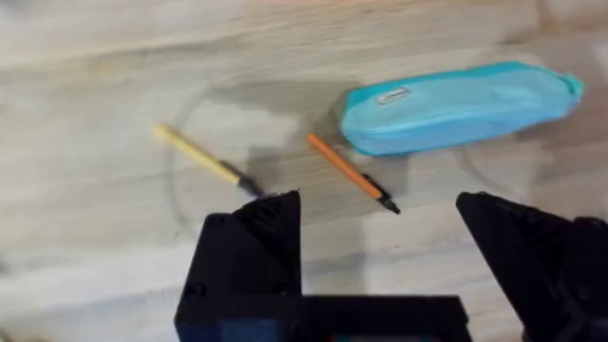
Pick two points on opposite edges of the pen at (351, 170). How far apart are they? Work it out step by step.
Physical span ≈ 14.5 cm
Endpoints: (309, 134), (399, 211)
Apparent span = sqrt((399 - 309)^2 + (211 - 134)^2) = 118 px
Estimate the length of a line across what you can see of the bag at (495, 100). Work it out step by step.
Physical span ≈ 25.0 cm
Endpoints: (340, 126), (583, 86)
Apparent span = sqrt((583 - 340)^2 + (126 - 86)^2) = 246 px
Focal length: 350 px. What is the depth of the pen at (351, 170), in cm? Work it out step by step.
Depth = focal length * physical span / apparent span = 350 * 14.5 / 118 = 43.0 cm
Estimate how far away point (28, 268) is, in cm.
40.8
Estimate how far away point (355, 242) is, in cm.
43.1
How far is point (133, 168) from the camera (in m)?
0.401
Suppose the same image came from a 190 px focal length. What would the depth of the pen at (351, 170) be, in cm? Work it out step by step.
Depth = focal length * physical span / apparent span = 190 * 14.5 / 118 = 23.3 cm
